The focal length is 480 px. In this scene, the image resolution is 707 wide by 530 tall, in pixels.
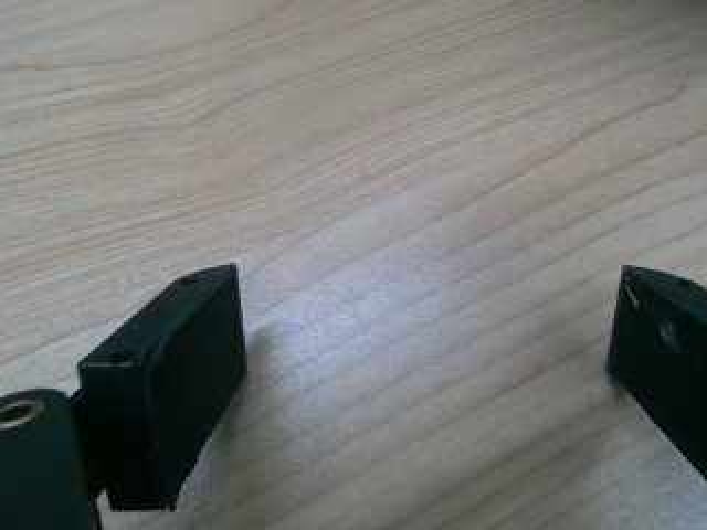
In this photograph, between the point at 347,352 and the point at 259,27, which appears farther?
the point at 259,27

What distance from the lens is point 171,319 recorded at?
0.070 m

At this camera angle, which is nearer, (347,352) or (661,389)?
(661,389)

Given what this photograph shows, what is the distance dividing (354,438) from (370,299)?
3.1 cm

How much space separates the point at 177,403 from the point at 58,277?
68mm

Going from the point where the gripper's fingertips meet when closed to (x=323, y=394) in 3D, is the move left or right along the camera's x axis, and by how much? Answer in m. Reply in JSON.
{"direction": "left", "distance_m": 0.022}

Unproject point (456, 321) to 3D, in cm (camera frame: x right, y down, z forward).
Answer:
(2.3, 1.3, 10.7)

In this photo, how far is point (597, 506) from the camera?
8.8 centimetres

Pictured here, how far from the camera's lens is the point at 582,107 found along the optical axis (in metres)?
0.138

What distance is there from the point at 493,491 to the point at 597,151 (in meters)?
0.094

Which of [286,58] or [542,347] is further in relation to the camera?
[286,58]

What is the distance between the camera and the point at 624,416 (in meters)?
0.096

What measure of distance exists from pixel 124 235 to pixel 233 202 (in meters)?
0.027

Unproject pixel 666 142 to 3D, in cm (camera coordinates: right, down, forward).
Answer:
(8.9, -3.5, 13.0)

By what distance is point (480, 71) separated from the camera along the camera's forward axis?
14.6 cm

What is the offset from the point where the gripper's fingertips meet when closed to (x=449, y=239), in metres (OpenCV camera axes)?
(0.008, -0.014, 0.005)

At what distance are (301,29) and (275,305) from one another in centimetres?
9.8

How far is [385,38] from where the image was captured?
155 mm

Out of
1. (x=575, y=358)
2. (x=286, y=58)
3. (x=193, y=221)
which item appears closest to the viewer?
(x=575, y=358)

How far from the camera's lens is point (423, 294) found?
0.111 metres

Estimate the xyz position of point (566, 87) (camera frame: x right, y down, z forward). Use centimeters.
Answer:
(6.5, -5.4, 14.2)

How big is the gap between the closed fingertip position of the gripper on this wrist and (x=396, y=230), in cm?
1.8

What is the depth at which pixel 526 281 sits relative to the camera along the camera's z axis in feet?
0.366

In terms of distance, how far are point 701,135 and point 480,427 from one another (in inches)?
4.24

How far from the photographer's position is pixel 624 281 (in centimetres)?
8.4

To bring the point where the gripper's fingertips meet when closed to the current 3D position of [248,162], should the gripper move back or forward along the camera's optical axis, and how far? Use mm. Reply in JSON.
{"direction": "forward", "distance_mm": 19}

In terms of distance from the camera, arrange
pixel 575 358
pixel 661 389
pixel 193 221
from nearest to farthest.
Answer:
pixel 661 389, pixel 575 358, pixel 193 221
